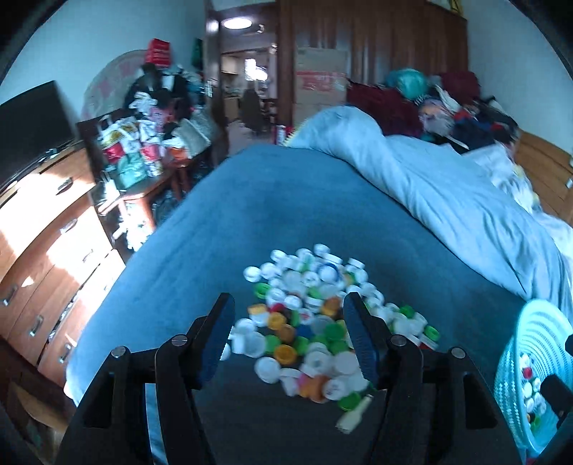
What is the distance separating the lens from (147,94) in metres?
1.039

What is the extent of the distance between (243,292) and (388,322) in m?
0.264

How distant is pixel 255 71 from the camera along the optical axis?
10.682 ft

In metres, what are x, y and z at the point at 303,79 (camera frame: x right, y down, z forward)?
(0.127, -1.227, 1.328)

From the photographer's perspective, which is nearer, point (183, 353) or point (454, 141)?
point (183, 353)

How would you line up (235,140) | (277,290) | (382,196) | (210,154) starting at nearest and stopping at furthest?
1. (277,290)
2. (382,196)
3. (210,154)
4. (235,140)

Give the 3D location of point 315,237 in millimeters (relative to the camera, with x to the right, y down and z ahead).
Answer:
(72, -12, 546)

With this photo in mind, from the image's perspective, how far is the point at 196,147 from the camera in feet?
4.688

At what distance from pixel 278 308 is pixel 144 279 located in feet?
1.007

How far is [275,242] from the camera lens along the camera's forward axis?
1.715 feet

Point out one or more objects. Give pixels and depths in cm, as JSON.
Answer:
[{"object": "blue bedspread", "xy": [286, 214], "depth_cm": 62.2}]

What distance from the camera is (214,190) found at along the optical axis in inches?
29.12

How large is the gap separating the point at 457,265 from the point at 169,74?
2103mm

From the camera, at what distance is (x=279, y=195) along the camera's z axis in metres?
0.712

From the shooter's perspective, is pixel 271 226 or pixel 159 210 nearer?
pixel 271 226

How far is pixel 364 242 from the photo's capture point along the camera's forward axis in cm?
53.9

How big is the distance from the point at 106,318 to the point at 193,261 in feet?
0.788

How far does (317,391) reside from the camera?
0.766 ft
